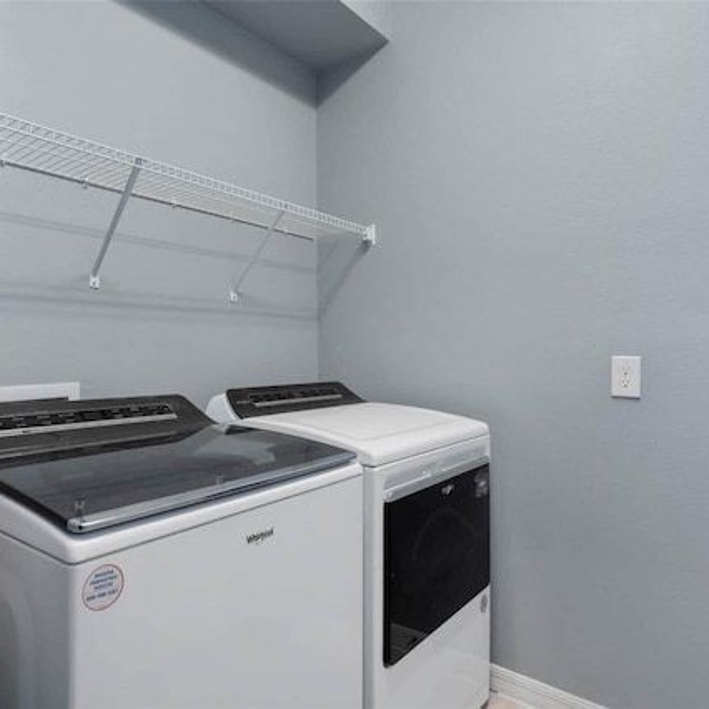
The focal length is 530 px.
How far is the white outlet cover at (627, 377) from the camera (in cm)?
159.0
